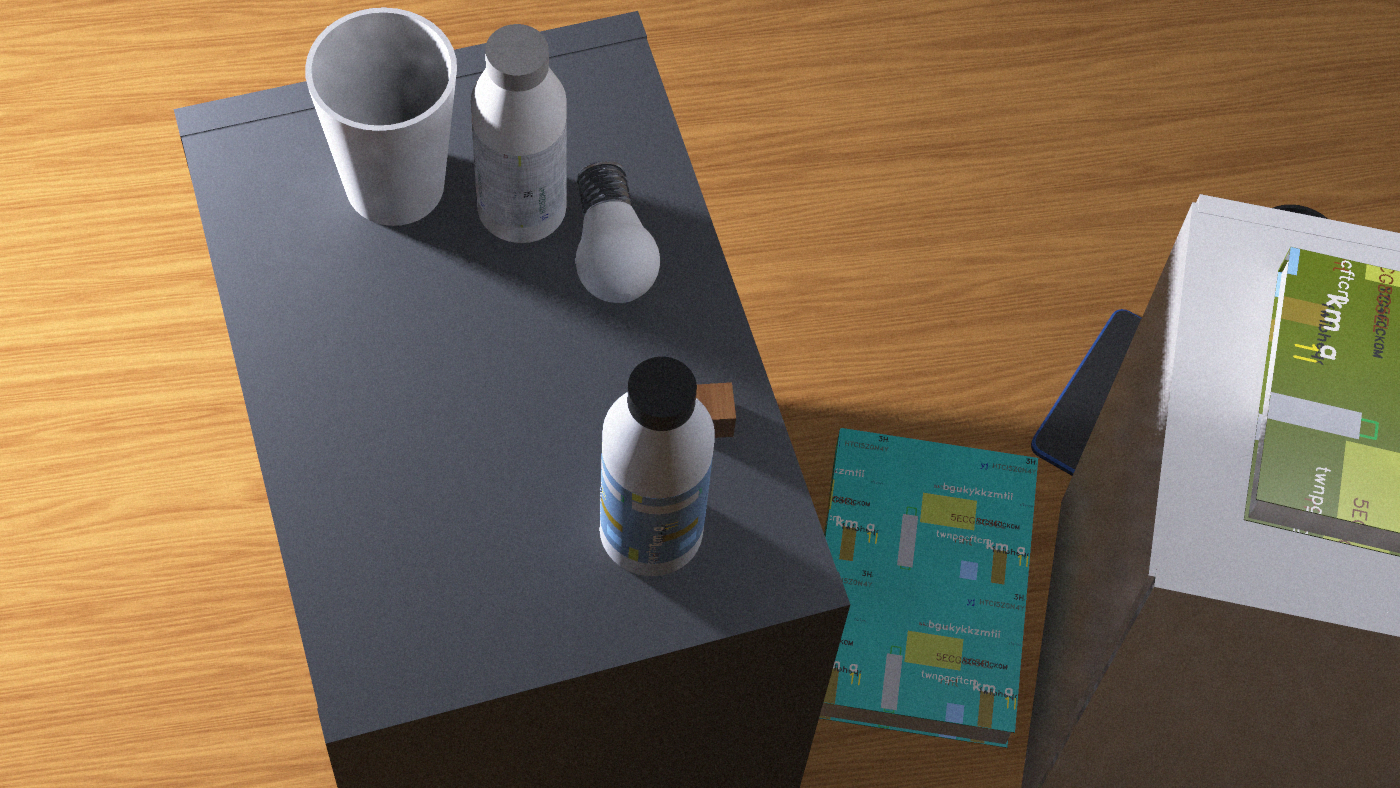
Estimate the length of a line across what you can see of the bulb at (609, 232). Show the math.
Actual size ≈ 3.3 cm
Endpoints: (582, 232), (648, 232)
Apparent size = 648 − 582 = 66 px
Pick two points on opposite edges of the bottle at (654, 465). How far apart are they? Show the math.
Actual size ≈ 4.9 cm
Endpoints: (602, 461), (710, 471)
Apparent size = √((710 − 602)² + (471 − 461)²) = 108 px
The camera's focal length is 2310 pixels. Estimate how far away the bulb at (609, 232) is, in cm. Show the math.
Distance from the camera = focal length × actual size ÷ apparent size = 2310 × 3.3 ÷ 66 = 115.5 cm
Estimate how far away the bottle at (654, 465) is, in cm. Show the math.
Distance from the camera = focal length × actual size ÷ apparent size = 2310 × 4.9 ÷ 108 = 104.8 cm
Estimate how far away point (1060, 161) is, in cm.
178.4
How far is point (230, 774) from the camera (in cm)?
152.1
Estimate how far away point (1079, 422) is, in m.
1.668
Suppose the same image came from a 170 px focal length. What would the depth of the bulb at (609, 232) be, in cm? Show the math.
Distance from the camera = focal length × actual size ÷ apparent size = 170 × 3.3 ÷ 66 = 8.5 cm
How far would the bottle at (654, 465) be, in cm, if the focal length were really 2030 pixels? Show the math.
Distance from the camera = focal length × actual size ÷ apparent size = 2030 × 4.9 ÷ 108 = 92.1 cm
